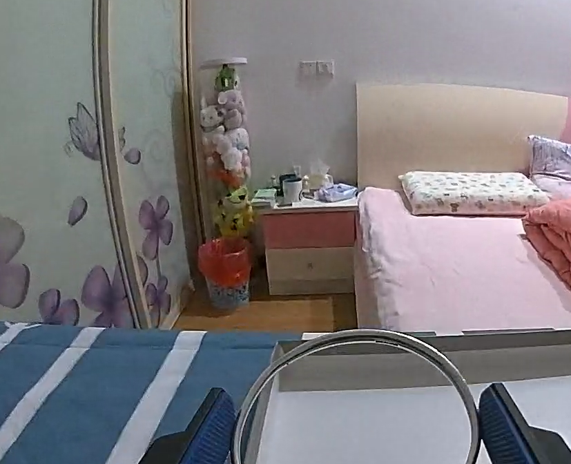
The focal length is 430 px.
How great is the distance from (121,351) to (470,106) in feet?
6.859

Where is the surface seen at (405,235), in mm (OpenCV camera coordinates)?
(445, 10, 1547)

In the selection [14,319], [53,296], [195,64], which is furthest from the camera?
[195,64]

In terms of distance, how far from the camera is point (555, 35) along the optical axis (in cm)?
185.6

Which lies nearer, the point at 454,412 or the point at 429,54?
the point at 454,412

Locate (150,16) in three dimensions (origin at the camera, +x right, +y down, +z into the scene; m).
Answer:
(-0.635, -0.969, 1.684)

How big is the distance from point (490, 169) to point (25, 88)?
2095 mm

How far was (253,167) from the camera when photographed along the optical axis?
2.290 metres

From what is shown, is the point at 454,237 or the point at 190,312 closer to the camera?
the point at 454,237

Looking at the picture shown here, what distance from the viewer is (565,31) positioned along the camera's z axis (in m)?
1.836

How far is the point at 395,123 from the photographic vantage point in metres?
2.076

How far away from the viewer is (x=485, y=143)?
2.028m

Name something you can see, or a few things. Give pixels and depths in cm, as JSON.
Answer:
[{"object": "patterned pillow", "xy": [470, 194], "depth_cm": 173.1}, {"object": "pink nightstand", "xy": [309, 246], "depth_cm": 202.6}, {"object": "cream-and-pink headboard", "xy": [480, 128], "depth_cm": 201.3}, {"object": "bed", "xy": [449, 277], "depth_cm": 120.1}]

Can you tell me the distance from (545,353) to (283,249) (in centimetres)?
175.6

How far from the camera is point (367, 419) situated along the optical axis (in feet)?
0.947

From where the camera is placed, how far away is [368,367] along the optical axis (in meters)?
0.333

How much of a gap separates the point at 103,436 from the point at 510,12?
2.477 meters

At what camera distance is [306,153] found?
2240mm
